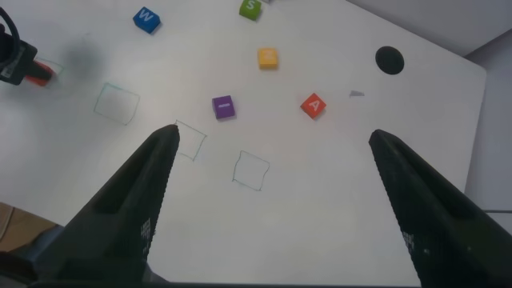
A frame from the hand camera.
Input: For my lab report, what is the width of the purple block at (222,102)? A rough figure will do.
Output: 31 millimeters
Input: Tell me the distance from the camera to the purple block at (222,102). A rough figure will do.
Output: 404 millimeters
